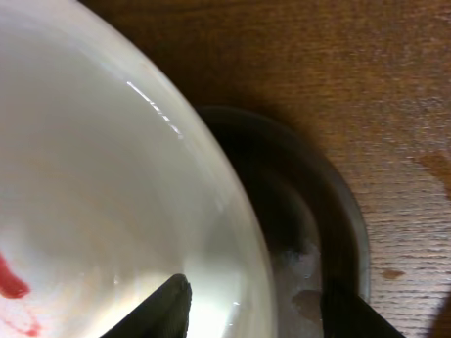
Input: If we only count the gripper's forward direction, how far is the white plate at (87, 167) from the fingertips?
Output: Approx. 28 mm.
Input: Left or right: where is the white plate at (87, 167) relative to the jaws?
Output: left
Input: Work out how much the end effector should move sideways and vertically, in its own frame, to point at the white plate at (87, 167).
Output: 57 mm left, then 28 mm up.
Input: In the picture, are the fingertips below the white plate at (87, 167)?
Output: Yes.
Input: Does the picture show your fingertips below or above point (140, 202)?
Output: Below.
